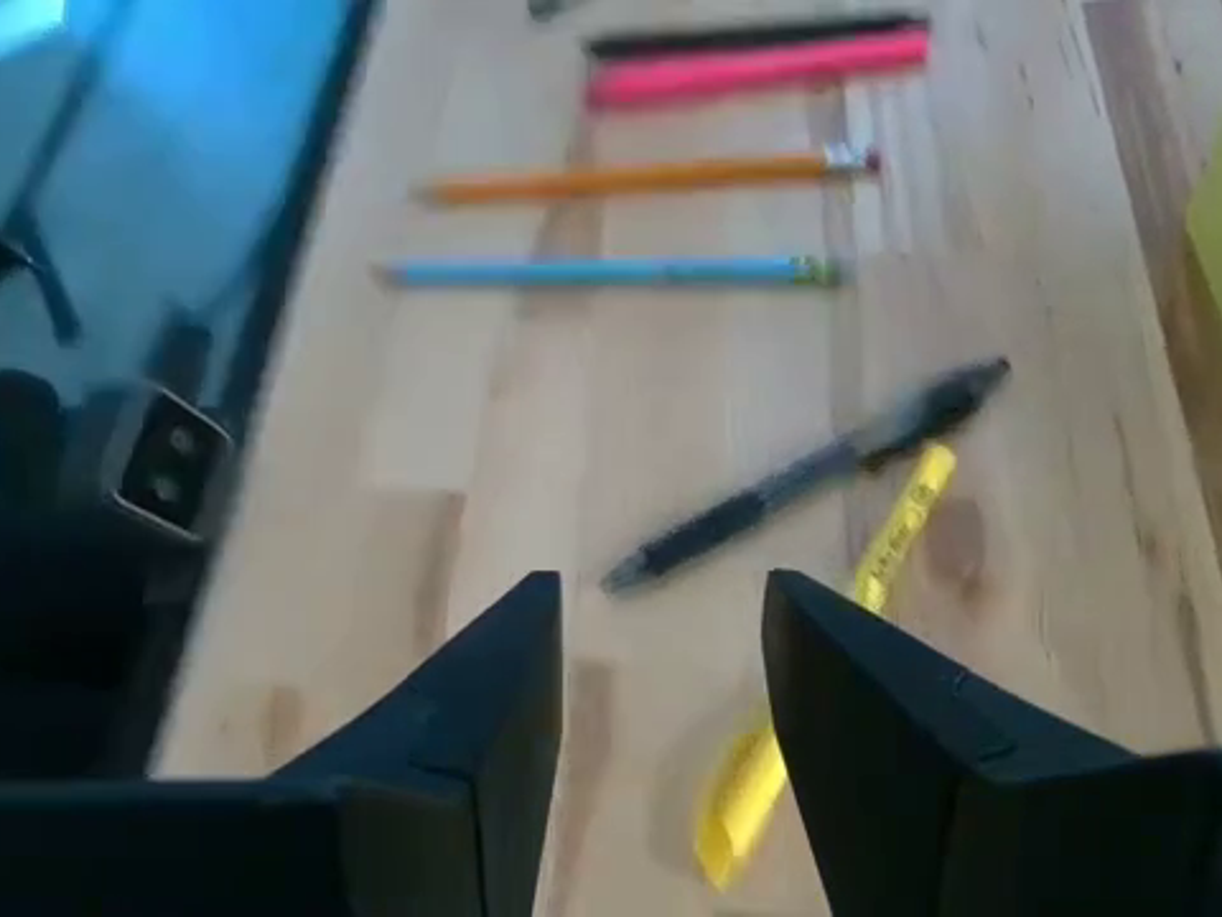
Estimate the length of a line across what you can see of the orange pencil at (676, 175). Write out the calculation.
Actual size ≈ 18.4 cm
Edge pixels: (423, 197), (877, 158)
Apparent size = sqrt((877 - 423)^2 + (197 - 158)^2) = 456 px
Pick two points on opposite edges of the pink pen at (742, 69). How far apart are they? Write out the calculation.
Actual size ≈ 13.6 cm
Edge pixels: (590, 89), (928, 46)
Apparent size = sqrt((928 - 590)^2 + (89 - 46)^2) = 341 px
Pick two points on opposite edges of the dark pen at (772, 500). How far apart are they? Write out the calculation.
Actual size ≈ 14.1 cm
Edge pixels: (612, 591), (1009, 367)
Apparent size = sqrt((1009 - 612)^2 + (591 - 367)^2) = 456 px
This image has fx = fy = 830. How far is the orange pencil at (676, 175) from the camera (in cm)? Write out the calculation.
Depth = focal length * actual size / apparent size = 830 * 18.4 / 456 = 33.5 cm
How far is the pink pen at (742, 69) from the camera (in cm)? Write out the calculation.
Depth = focal length * actual size / apparent size = 830 * 13.6 / 341 = 33.1 cm
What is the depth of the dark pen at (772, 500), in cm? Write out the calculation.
Depth = focal length * actual size / apparent size = 830 * 14.1 / 456 = 25.7 cm
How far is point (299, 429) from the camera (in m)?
0.32
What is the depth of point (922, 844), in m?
0.06
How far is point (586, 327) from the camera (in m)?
0.30
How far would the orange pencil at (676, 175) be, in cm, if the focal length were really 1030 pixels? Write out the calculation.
Depth = focal length * actual size / apparent size = 1030 * 18.4 / 456 = 41.6 cm
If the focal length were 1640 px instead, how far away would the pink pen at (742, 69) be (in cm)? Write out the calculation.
Depth = focal length * actual size / apparent size = 1640 * 13.6 / 341 = 65.4 cm
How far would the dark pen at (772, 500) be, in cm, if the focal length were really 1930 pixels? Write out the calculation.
Depth = focal length * actual size / apparent size = 1930 * 14.1 / 456 = 59.7 cm
